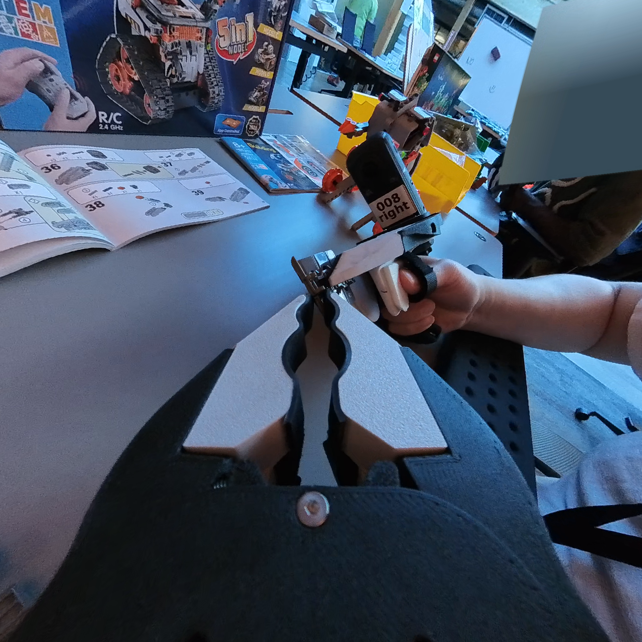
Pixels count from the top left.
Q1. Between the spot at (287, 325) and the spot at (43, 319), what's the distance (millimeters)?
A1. 157 millimeters

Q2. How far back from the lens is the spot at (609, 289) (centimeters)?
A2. 31.5 centimeters

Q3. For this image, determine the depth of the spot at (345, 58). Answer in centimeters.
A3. 368.1 centimeters

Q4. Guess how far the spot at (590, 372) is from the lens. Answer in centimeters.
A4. 212.0 centimeters

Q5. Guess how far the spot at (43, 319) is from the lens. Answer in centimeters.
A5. 15.8 centimeters

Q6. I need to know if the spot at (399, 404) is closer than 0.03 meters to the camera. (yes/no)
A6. No

